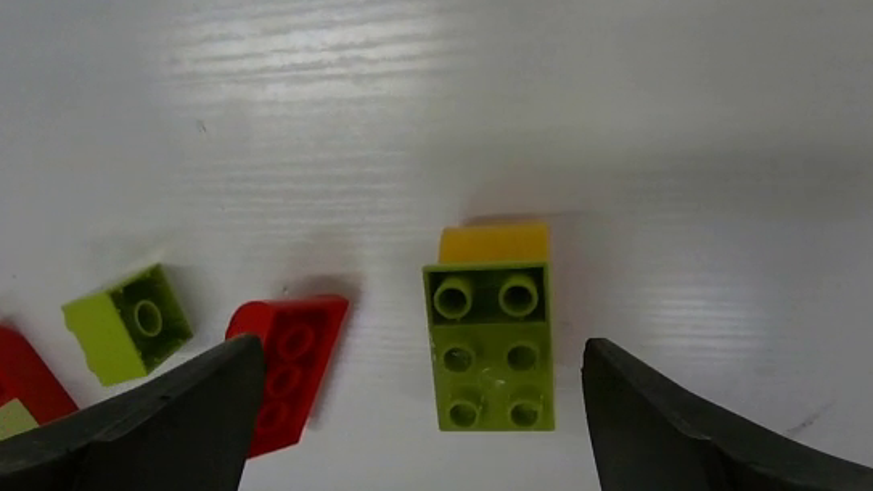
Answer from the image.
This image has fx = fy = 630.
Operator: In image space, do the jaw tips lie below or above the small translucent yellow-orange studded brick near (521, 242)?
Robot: below
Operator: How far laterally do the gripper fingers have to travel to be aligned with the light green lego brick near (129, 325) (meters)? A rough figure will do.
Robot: left 0.10 metres
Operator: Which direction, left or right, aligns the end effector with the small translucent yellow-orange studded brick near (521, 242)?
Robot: right
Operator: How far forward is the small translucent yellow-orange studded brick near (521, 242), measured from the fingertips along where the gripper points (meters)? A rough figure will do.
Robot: 0.04 metres
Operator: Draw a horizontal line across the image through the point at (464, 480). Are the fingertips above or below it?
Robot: above
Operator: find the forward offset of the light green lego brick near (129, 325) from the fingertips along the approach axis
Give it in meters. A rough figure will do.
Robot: 0.04 metres
